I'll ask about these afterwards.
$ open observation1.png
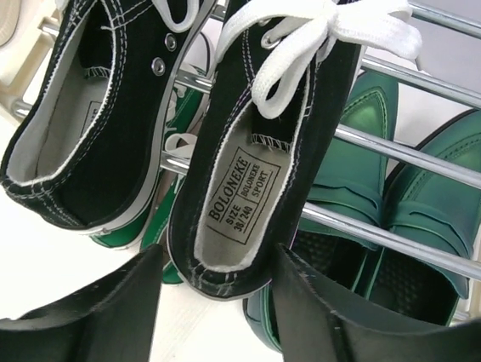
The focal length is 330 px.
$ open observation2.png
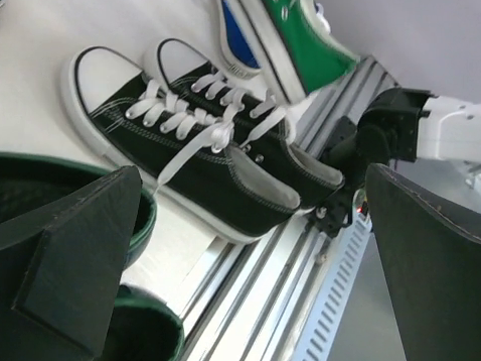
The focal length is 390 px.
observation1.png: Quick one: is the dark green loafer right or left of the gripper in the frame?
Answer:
right
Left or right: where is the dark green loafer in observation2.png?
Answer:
left
